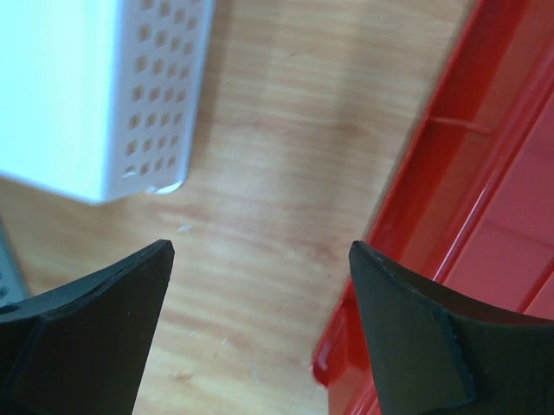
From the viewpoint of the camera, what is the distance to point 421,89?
20.8cm

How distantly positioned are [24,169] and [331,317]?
225 mm

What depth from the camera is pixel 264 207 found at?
0.248m

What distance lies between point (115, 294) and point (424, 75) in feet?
0.673

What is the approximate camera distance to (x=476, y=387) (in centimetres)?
6.2

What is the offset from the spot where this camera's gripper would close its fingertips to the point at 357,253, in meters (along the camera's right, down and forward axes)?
(0.041, 0.001, -0.008)

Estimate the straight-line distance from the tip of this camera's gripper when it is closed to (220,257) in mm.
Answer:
125

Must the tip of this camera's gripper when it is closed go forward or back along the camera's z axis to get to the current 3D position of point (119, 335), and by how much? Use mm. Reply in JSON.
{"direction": "back", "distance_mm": 49}

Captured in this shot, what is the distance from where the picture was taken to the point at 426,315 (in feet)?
0.254

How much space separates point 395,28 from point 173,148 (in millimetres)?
159

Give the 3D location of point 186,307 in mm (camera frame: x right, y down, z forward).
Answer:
(-75, 87, 286)

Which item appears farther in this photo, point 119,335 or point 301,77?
point 301,77

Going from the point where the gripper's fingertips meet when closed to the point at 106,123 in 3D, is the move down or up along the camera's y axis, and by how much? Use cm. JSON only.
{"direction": "up", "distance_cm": 6.0}

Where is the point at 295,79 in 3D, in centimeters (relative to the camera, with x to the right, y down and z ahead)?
(1.4, -8.3, 22.0)

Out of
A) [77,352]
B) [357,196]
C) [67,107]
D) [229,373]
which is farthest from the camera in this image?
[229,373]

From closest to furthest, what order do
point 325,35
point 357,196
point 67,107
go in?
point 67,107, point 325,35, point 357,196

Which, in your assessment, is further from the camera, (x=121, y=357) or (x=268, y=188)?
(x=268, y=188)

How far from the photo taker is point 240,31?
0.218m

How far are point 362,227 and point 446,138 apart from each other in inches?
3.13

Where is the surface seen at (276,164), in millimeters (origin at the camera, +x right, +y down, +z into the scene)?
(1, -29, 238)

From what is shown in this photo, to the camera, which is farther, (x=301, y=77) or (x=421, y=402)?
(x=301, y=77)

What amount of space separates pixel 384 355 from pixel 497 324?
2.17 inches

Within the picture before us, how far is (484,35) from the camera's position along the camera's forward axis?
0.194m

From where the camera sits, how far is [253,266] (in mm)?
264

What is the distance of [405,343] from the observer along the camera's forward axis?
0.089 meters

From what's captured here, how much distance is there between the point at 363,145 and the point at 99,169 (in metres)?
0.159

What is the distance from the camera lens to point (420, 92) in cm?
20.9
